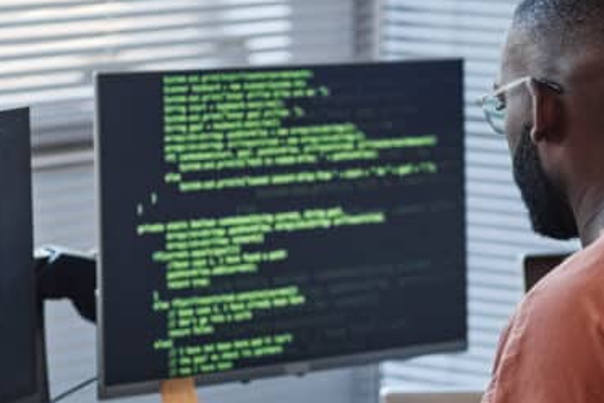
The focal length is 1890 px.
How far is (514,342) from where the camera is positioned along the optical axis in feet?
6.10

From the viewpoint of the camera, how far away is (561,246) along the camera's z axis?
3493mm

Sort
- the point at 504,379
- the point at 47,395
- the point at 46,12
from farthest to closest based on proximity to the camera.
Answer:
1. the point at 46,12
2. the point at 47,395
3. the point at 504,379

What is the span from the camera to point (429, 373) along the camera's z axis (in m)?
3.86

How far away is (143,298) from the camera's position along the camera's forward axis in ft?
8.38

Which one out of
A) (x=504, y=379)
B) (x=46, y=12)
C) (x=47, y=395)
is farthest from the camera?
(x=46, y=12)

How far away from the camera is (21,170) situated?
2429 millimetres

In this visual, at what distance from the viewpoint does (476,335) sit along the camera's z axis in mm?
3756

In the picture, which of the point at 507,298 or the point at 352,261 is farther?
the point at 507,298

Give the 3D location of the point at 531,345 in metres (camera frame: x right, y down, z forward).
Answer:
(0.22, 0.14, 1.84)

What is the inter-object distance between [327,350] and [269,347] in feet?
0.33

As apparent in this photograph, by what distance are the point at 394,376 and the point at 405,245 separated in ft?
3.83

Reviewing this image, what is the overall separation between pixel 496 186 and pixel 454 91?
3.10 feet

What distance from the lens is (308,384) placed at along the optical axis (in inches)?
153

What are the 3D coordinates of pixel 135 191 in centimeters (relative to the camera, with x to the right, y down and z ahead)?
(-22, -1, 254)

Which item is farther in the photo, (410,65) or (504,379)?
(410,65)

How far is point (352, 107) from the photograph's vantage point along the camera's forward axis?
8.95 ft

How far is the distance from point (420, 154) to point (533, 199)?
0.67 m

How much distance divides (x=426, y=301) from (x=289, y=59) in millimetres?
1108

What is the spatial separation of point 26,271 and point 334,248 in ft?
1.59

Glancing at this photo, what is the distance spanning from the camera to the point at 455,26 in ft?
12.5

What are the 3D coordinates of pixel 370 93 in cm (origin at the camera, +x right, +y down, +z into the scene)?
(10, -16, 275)

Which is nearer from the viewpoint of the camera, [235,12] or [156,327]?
[156,327]
